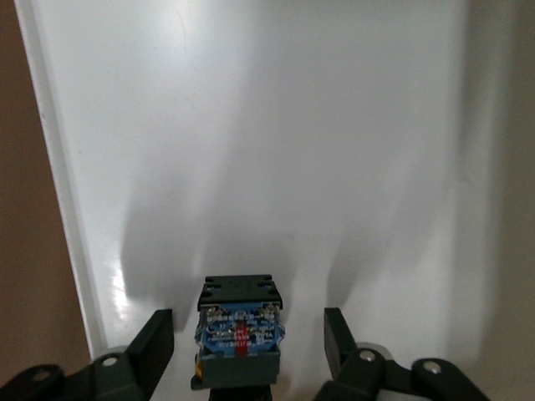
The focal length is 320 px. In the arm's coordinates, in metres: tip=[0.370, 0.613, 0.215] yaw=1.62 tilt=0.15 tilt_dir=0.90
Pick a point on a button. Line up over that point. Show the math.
Button: at (241, 332)
Where the gripper would land: (248, 319)
Offset right in the picture ~ -0.003 m
Offset up in the picture ~ 0.012 m (as if seen from straight overhead; perspective puts the point's pixel below the landing spot)
Picture right, in the arm's axes = (cos(yaw), sin(yaw)) = (cos(1.62), sin(1.62)) = (-0.049, 0.999)
Picture up, in the arm's axes = (-sin(yaw), cos(yaw)) = (-0.999, -0.049)
Move = offset right * picture right + offset up * picture up = -0.003 * (-0.049, 0.999) + 0.012 * (-0.999, -0.049) = (-0.012, -0.004) m
Goal = tip + move = (0.370, 0.613) + (-0.012, -0.004) = (0.358, 0.609) m
Length of the move = sqrt((-0.012)**2 + (-0.004)**2) = 0.013 m
Lined up before moving (within 0.02 m)? 0.013 < 0.02, so yes
